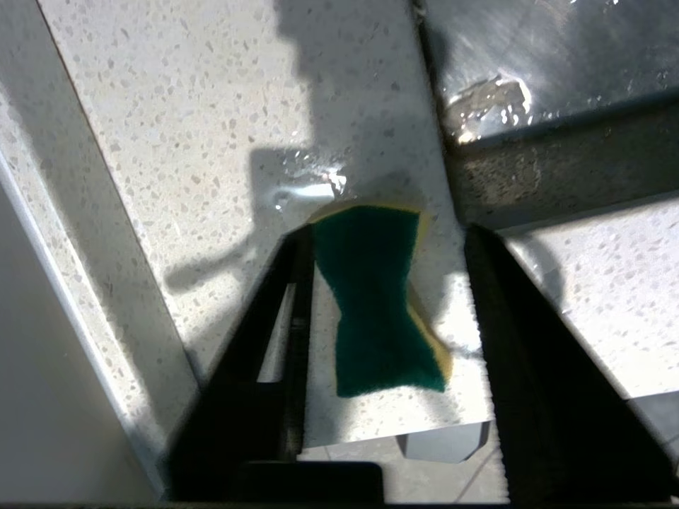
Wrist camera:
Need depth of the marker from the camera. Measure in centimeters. No marker in view, so I can't say.
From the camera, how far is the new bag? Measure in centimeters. This photo doesn't show any new bag.
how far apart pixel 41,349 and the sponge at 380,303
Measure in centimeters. The actual distance between pixel 41,349 and the sponge at 380,303 is close to 14.1 cm.
